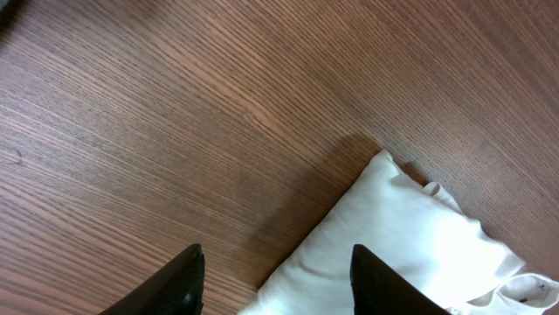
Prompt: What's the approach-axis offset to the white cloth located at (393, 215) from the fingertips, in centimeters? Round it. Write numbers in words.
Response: Nine centimetres.

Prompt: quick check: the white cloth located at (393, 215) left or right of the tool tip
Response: Right.

